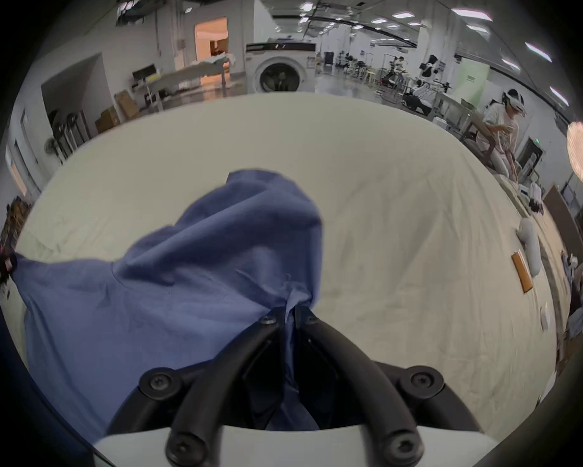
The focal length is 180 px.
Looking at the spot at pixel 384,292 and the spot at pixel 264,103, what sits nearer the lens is the spot at pixel 384,292.
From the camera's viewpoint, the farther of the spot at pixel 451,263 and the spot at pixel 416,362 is the spot at pixel 451,263.
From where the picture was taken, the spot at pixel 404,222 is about 0.159 m away.
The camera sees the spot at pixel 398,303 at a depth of 0.118 m.
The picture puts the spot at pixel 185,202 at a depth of 0.167 m.
